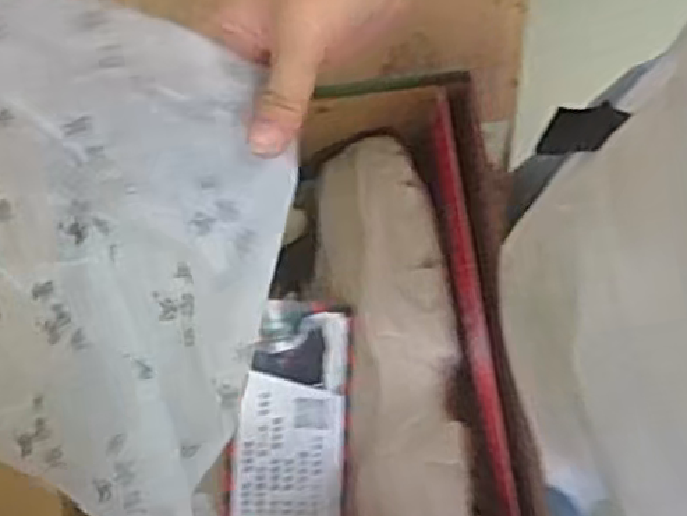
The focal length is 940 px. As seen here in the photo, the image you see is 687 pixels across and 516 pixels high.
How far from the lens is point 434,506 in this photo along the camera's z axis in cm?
49.9

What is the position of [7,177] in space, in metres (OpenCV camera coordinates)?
(-0.177, -0.041, 0.494)

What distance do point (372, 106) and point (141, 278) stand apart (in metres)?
0.176

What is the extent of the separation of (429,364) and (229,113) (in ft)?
0.604

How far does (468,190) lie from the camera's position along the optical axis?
1.879 ft

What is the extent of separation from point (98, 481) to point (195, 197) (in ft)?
0.478

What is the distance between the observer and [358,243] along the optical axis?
1.934ft

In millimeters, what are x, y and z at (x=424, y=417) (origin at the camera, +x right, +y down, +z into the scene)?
(44, 90, 519)

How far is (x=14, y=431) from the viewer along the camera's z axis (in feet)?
1.608

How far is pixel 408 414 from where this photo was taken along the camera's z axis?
1.711 ft

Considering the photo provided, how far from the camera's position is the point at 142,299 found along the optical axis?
0.494 m

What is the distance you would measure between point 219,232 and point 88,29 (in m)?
0.110

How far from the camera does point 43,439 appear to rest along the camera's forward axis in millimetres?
480

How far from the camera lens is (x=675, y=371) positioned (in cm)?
29.3

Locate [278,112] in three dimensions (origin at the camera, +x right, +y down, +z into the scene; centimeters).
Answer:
(-3.0, -6.4, 42.9)

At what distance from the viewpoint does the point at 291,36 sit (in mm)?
417

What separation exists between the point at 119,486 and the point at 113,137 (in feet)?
0.543
